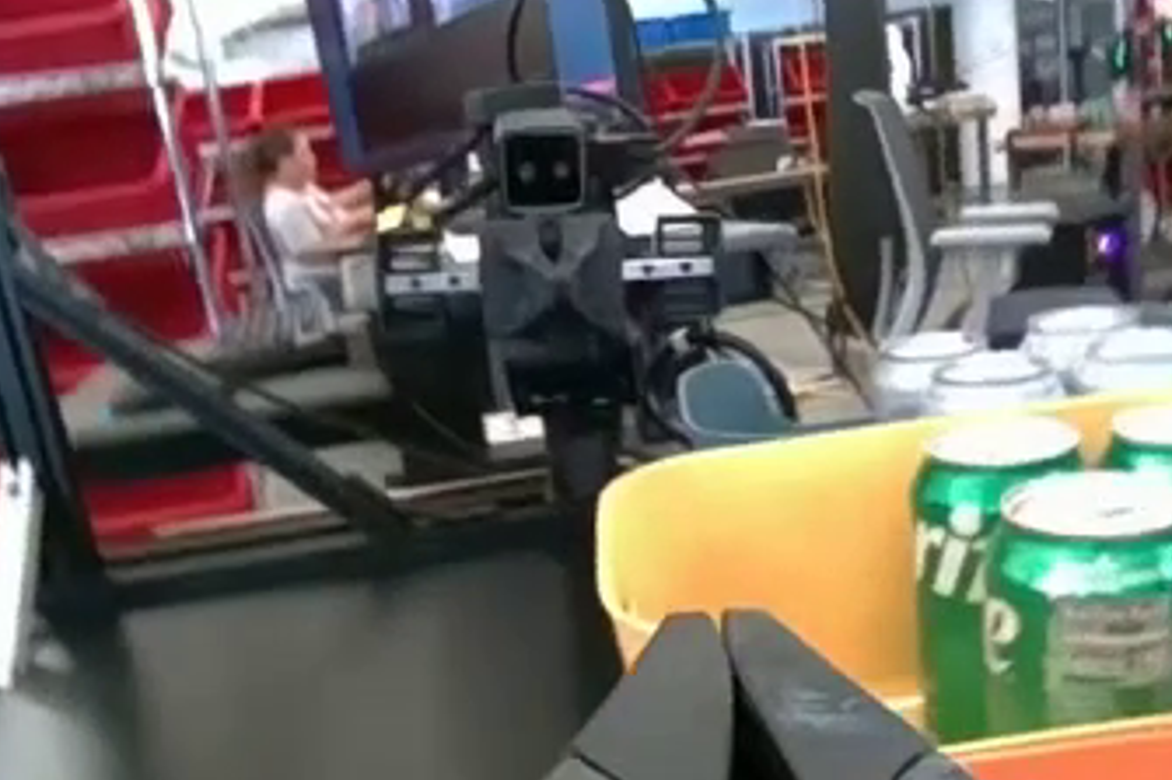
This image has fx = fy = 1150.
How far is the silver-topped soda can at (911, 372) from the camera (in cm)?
58.1
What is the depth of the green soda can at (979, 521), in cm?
42.5
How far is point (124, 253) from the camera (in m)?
2.221
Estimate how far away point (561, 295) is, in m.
0.574
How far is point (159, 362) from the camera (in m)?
0.731
